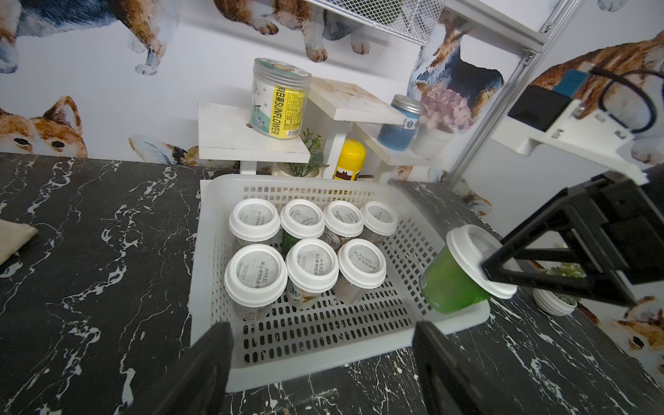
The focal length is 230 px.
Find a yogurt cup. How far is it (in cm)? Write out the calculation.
Pixel: (254, 275)
Edges: (240, 249), (271, 306)
Size in pixels = √((271 − 240)² + (306 − 249)²) = 65 px
Actual size ≈ 6.8 cm
Distance = focal length × actual size ÷ size in pixels = 230 × 6.8 ÷ 65 = 24.1 cm
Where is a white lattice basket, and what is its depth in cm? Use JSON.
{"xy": [406, 18], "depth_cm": 37.6}
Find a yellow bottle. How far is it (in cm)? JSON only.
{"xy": [353, 151], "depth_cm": 48.0}
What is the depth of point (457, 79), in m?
0.61
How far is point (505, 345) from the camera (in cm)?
38.9
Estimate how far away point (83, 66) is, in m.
0.39
